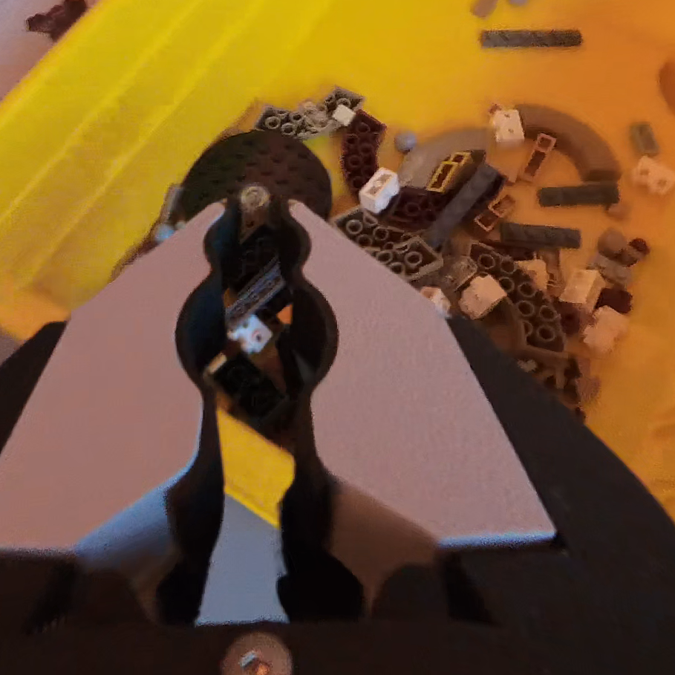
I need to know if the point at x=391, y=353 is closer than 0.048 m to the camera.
no
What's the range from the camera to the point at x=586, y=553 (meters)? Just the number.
0.070
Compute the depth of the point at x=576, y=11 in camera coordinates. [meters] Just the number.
0.300
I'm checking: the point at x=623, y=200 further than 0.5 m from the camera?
no
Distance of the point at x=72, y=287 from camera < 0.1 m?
no
